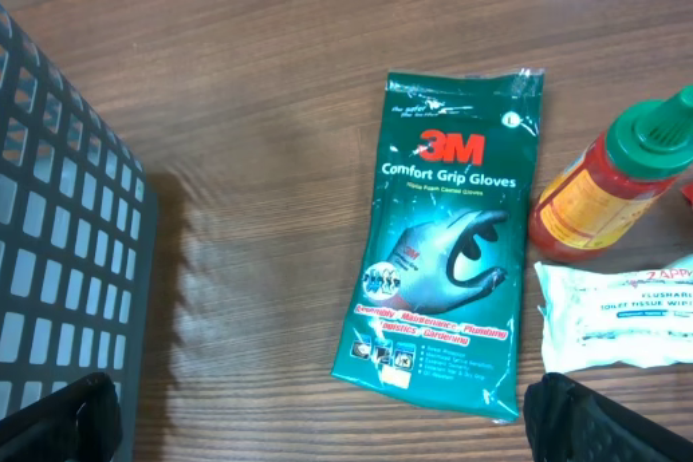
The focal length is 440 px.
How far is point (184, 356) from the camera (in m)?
0.39
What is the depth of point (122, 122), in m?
0.48
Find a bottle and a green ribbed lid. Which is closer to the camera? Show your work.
Bottle: at (601, 194), depth ≈ 25.2 cm
Green ribbed lid: at (654, 139), depth ≈ 21.1 cm
Compare the depths: 21.1 < 25.2
Answer: green ribbed lid
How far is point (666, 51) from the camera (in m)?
0.39
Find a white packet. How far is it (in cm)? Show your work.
Location: (642, 319)
Opposite edges: (636, 272), (641, 366)
Size in pixels = √((641 − 636)² + (366 − 272)²) = 94 px
Actual size ≈ 6.5 cm
Depth = focal length × actual size ÷ size in pixels = 440 × 6.5 ÷ 94 = 30.4 cm
